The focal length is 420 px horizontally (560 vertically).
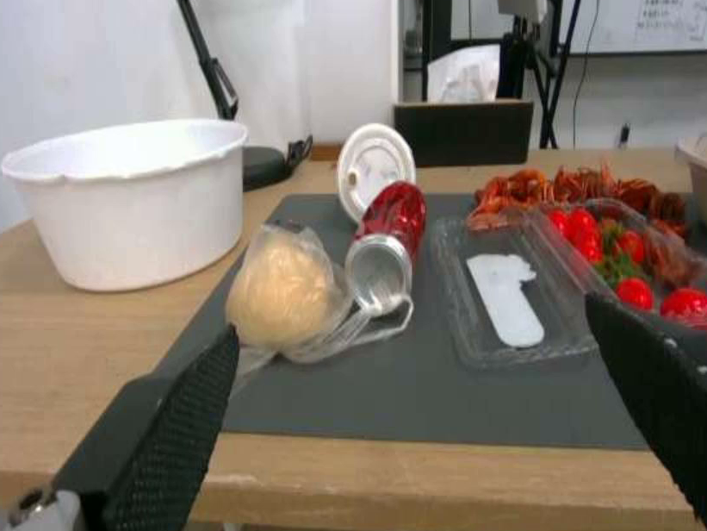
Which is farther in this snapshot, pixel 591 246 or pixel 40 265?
pixel 40 265

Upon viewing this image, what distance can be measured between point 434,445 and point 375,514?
4.5 centimetres

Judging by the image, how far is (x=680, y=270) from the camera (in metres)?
0.342

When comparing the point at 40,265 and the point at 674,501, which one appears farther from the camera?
the point at 40,265

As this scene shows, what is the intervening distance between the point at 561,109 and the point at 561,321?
8.688ft

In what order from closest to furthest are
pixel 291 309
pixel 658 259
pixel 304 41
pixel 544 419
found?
pixel 544 419, pixel 291 309, pixel 658 259, pixel 304 41

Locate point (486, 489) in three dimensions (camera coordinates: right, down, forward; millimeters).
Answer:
(69, 87, 210)

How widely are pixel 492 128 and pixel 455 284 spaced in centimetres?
39.5

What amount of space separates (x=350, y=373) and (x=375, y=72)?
559 millimetres

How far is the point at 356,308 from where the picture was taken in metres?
0.336

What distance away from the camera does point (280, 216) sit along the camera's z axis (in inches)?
21.99

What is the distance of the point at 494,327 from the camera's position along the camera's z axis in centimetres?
31.9

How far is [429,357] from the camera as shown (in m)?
0.300

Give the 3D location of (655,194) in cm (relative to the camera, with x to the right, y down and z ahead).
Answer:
(35.6, -6.3, 47.6)

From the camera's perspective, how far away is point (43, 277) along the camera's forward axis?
0.453 m

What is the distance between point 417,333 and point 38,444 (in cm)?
25.7

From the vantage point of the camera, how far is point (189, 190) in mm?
400

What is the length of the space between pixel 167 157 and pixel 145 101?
0.361 meters

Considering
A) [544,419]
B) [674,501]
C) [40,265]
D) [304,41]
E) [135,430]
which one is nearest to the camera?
[135,430]

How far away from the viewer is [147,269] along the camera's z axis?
40.9 centimetres

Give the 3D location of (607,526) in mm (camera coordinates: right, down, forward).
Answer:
(125, 97, 196)

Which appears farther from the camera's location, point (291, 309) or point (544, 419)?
point (291, 309)

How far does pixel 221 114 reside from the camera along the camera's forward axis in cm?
69.0
